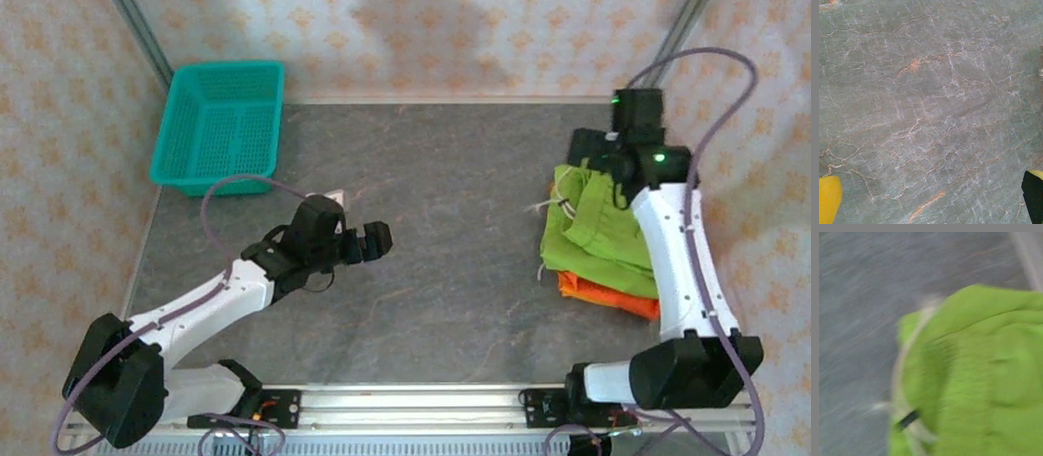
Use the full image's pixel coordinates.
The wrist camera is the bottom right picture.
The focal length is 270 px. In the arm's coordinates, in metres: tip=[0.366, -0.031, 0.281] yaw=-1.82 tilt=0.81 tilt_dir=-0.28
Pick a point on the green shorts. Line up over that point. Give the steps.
Green shorts: at (1017, 392)
Going straight down, the gripper lands at: (946, 427)
Error right in the picture: about 0.071 m
Error up in the picture: about 0.034 m
Picture right, in the arm's axes = (cos(yaw), sin(yaw)) = (cos(-1.82), sin(-1.82)) = (-0.247, -0.969)
Picture up, in the arm's axes = (-sin(yaw), cos(yaw)) = (0.969, -0.247)
Move = error right * picture right + error up * picture up = 0.071 * (-0.247, -0.969) + 0.034 * (0.969, -0.247) = (0.015, -0.077) m
Target = tip + move = (0.366, -0.031) + (0.015, -0.077) = (0.381, -0.108) m
Length of the move = sqrt(0.015^2 + (-0.077)^2) = 0.078 m
Lined up to begin with (within 0.02 m)? 0.078 >= 0.02, so no
